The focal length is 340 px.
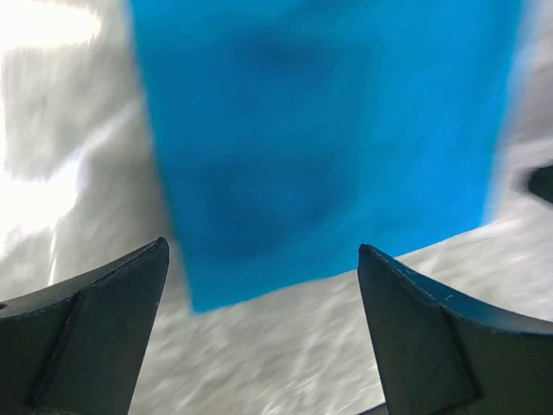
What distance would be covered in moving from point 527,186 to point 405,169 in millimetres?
66

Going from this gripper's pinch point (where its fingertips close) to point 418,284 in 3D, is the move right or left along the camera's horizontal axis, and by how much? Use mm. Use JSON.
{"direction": "right", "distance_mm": 47}

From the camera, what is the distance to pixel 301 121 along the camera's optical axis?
7.20 inches

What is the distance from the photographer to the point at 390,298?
4.18 inches

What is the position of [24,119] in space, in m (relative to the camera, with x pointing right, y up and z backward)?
(-0.105, 0.038, -0.141)

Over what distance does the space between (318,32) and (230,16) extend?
0.148ft

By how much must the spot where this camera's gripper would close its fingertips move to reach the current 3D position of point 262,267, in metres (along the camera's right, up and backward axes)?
(-0.002, -0.018, -0.062)

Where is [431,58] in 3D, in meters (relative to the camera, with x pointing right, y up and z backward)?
(0.092, 0.089, -0.197)

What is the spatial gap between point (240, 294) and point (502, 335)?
0.173m

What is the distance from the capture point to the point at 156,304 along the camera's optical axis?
138 mm

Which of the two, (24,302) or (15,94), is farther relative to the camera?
(15,94)

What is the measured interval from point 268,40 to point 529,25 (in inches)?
7.39

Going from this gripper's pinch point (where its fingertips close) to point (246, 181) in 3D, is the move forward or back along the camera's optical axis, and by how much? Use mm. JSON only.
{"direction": "forward", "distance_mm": 35}

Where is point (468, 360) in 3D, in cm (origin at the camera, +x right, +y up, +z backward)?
(3.7, -2.8, -6.3)

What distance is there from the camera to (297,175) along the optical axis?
0.639 feet

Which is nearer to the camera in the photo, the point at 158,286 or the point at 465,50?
the point at 158,286

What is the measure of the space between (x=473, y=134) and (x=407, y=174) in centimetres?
6.0

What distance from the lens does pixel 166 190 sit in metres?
0.173

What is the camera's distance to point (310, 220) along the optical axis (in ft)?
0.685

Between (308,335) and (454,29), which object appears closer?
(454,29)

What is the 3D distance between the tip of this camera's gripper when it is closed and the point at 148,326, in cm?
5.5

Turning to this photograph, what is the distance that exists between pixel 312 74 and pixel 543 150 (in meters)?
0.227

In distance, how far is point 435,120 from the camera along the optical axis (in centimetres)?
21.5

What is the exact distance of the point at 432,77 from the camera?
20.2 centimetres

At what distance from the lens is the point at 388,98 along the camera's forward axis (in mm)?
196

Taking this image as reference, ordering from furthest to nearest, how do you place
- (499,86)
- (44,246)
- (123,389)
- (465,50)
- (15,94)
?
(499,86) > (465,50) > (44,246) > (15,94) > (123,389)

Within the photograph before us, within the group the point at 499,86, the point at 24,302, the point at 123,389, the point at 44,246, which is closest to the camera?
the point at 24,302
